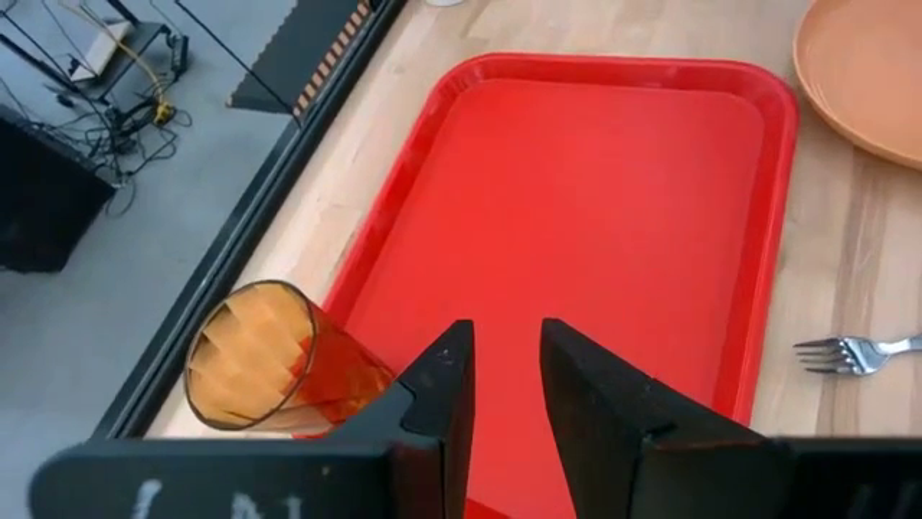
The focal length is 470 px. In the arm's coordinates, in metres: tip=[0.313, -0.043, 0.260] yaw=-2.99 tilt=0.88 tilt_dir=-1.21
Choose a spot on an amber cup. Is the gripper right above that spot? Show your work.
Amber cup: pixel (283, 375)
Where the gripper would land: (572, 463)
Offset right in the image ≈ -0.190 m
Offset up in the image ≈ 0.052 m
Image right, in the arm's axes = (cos(yaw), sin(yaw)) = (cos(-2.99), sin(-2.99)) = (-0.989, -0.151)
Image up, in the arm's axes = (-sin(yaw), cos(yaw)) = (0.151, -0.989)
Move = offset right · image right + offset up · image up = -0.190 · (-0.989, -0.151) + 0.052 · (0.151, -0.989) = (0.196, -0.023) m
Target = tip + move = (0.313, -0.043) + (0.196, -0.023) = (0.509, -0.066) m
Distance to move = √(0.196² + (-0.023)²) = 0.197 m
Lined up (within 0.02 m)? 0.197 ≥ 0.02, so no
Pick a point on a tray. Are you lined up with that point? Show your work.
Tray: pixel (581, 202)
Where the gripper would land: (572, 463)
Offset right in the image ≈ 0.032 m
Offset up in the image ≈ 0.222 m
Image right, in the arm's axes = (cos(yaw), sin(yaw)) = (cos(-2.99), sin(-2.99)) = (-0.989, -0.151)
Image up, in the arm's axes = (-sin(yaw), cos(yaw)) = (0.151, -0.989)
Move = offset right · image right + offset up · image up = 0.032 · (-0.989, -0.151) + 0.222 · (0.151, -0.989) = (0.002, -0.224) m
Target = tip + move = (0.313, -0.043) + (0.002, -0.224) = (0.315, -0.267) m
Distance to move = √(0.002² + (-0.224)²) = 0.224 m
Lined up (within 0.02 m)? 0.224 ≥ 0.02, so no
